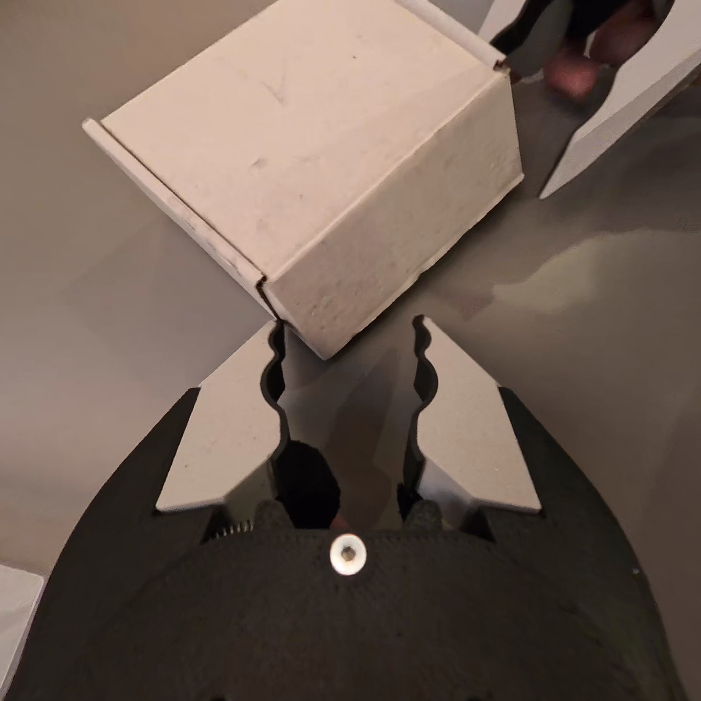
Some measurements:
**which one is more distant the closed white mailer box seen at (303, 159) or the grey table seen at (569, 322)**
grey table

**Estimate how far from the lens the point at (635, 491) is. Answer in metres. Number only.**
0.145

**How far is the point at (536, 265) from me, looking through this camera (metres)? Number only.**
0.172

**What's the depth to the point at (79, 332) (metres)? Number only.**
0.158

